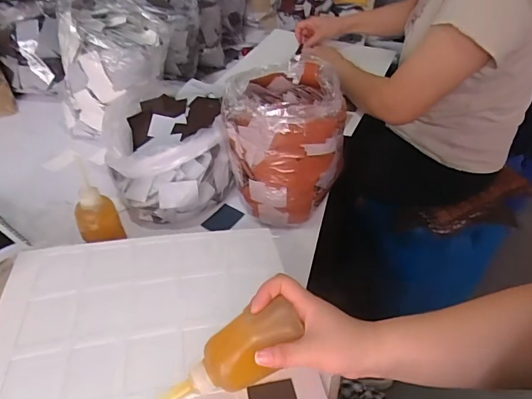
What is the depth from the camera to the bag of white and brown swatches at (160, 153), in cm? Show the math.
Edges: (167, 81), (167, 226)
Real size parallel to the image plane ≈ 27.1 cm
Apparent size = 226 − 81 = 145 px
Focal length ≈ 430 px
Depth = focal length × real size ÷ apparent size = 430 × 27.1 ÷ 145 = 80.4 cm
